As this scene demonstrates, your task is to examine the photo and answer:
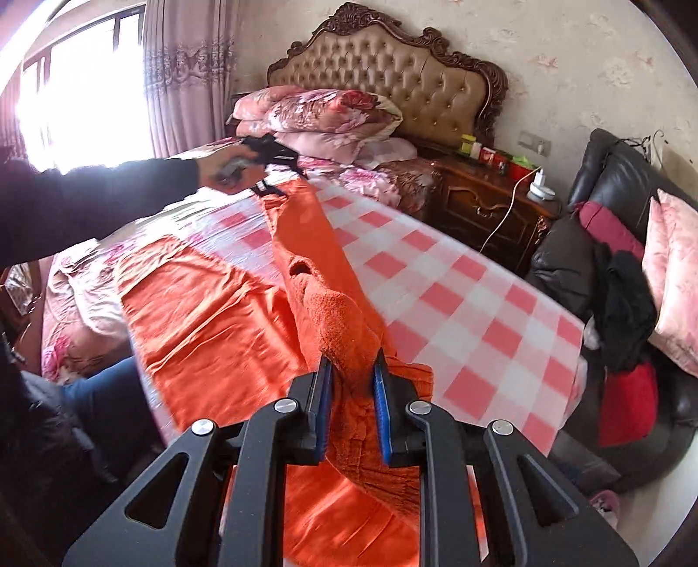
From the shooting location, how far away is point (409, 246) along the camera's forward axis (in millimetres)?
501

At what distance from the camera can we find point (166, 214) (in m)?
0.864

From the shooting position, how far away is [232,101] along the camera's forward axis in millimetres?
2142

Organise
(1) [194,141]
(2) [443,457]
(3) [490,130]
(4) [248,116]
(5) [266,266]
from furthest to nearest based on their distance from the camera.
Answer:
(1) [194,141] > (4) [248,116] > (3) [490,130] > (5) [266,266] > (2) [443,457]

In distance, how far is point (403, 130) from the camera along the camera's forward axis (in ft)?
4.600

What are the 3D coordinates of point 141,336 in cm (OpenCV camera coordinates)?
(-33.0, 7.4, 32.6)

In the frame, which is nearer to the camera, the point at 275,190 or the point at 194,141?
the point at 275,190

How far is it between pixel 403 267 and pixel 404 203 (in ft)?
2.382

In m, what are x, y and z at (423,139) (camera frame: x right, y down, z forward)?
(0.415, -0.865, 1.343)

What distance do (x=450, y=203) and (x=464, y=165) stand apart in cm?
18.9

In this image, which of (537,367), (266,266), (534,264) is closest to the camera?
(537,367)

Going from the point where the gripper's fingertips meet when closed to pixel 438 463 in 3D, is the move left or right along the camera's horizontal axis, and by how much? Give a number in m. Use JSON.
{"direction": "right", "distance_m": 0.020}

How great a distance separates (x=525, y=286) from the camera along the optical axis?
1.418ft

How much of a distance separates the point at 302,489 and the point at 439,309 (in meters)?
0.302

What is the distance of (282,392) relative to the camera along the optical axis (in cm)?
28.5

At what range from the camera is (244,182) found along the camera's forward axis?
446mm

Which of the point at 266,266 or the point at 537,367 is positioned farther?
the point at 266,266

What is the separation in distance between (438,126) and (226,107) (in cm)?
223.0

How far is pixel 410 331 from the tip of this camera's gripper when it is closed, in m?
0.242

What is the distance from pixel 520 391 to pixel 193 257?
596 millimetres

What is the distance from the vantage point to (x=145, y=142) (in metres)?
1.787

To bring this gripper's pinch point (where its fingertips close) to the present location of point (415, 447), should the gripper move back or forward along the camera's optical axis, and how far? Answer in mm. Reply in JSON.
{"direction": "back", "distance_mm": 64}

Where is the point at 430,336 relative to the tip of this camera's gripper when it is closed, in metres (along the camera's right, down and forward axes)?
(0.106, 0.026, 0.222)

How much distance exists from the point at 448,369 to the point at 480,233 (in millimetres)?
892

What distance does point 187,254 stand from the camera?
0.473m

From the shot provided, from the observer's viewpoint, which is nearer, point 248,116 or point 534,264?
point 534,264

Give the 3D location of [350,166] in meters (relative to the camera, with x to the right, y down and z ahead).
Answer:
(-0.005, -0.591, 1.206)
